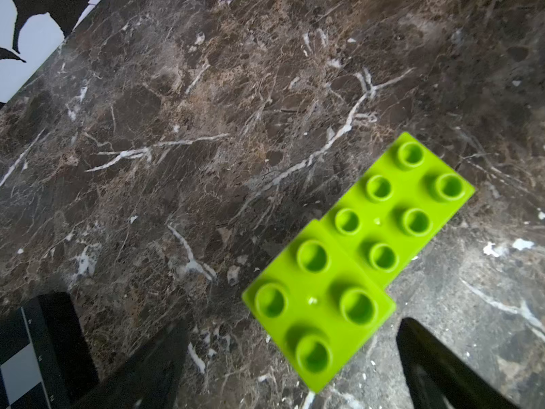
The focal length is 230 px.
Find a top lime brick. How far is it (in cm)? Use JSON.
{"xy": [320, 304], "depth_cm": 6.1}
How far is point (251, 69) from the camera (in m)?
0.26
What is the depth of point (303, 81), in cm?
24.3
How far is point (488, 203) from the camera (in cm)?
19.4
